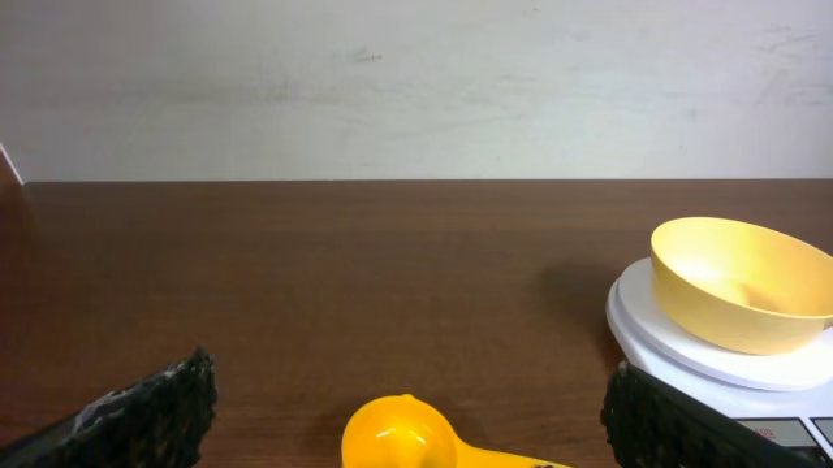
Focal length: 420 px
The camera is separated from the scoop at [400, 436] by 25 cm.
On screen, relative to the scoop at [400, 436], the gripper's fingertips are higher.
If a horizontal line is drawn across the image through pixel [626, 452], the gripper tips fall above it.
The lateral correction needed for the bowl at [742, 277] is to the right.
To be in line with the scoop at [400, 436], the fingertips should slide 1 cm left.
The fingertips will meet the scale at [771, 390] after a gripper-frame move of 23 cm right, 14 cm down and 13 cm forward.
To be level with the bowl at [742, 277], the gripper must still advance 21 cm.
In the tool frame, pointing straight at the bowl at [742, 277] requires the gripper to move down.
